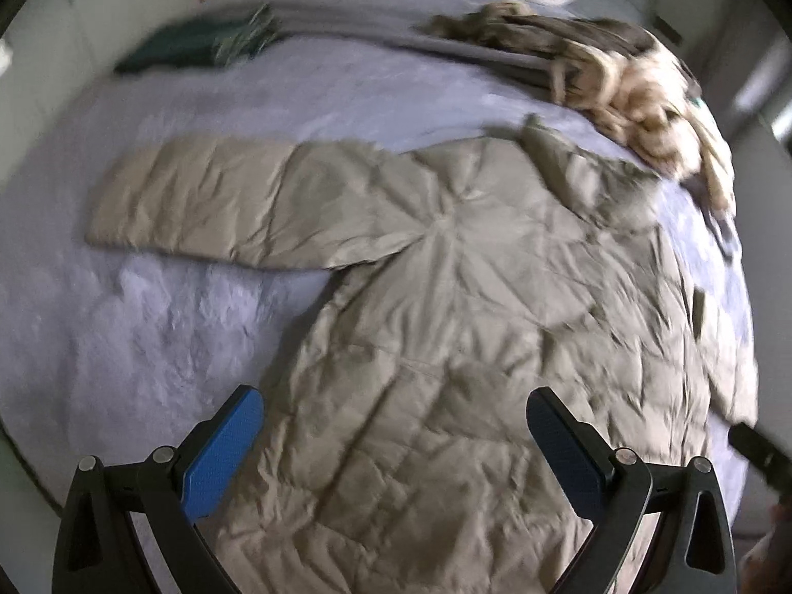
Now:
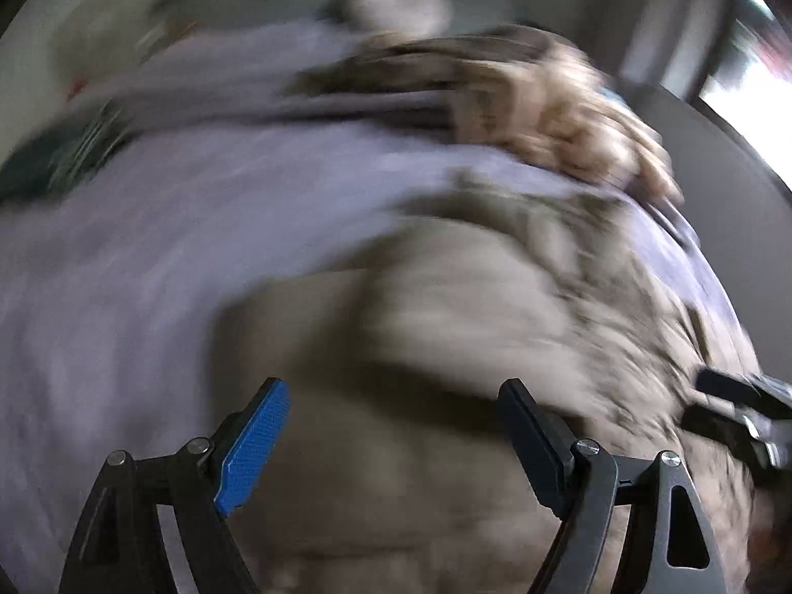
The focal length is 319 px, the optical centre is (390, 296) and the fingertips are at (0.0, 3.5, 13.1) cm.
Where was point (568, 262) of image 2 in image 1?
[594, 201]
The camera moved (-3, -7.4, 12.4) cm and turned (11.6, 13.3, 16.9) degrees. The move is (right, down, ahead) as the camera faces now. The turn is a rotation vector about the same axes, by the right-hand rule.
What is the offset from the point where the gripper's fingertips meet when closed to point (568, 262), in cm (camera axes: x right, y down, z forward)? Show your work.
In image 1: (594, 201)
Lens distortion: too large to triangulate
Estimated depth ≈ 27.9 cm
Right of the camera ≈ 17.6 cm
Down from the camera ≈ -3.4 cm
From the fingertips = (right, down, depth) − fingertips = (17.6, -3.4, 27.9) − (0.0, 3.5, 13.1) = (17.6, -6.9, 14.8) cm
Between the fingers? no
